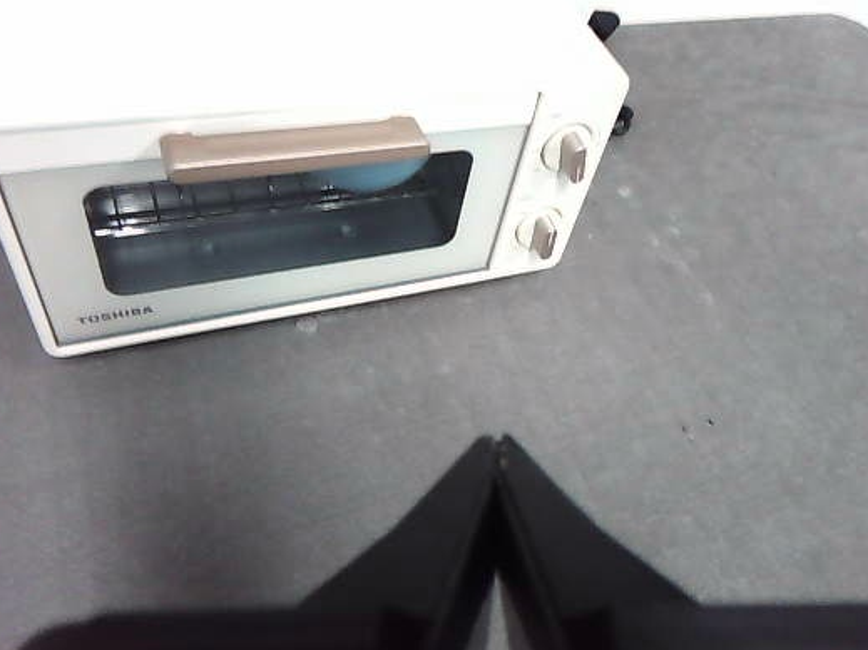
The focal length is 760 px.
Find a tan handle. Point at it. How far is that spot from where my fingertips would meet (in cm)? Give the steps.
Where the fingertips would meet: pixel (494, 460), depth ≈ 13.3 cm
Tan handle: pixel (226, 156), depth ≈ 37.1 cm
Ahead = object depth − fingertip depth = 37.1 − 13.3 = 23.8 cm
Right of the fingertips ≈ -13.0 cm
Down from the fingertips ≈ -10.0 cm
Distance = √(ahead² + right² + down²) = √(23.8² + (-13.0)² + (-10.0)²) = 28.9 cm
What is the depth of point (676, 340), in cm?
61.7
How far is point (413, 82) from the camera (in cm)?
41.6
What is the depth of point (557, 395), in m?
0.557
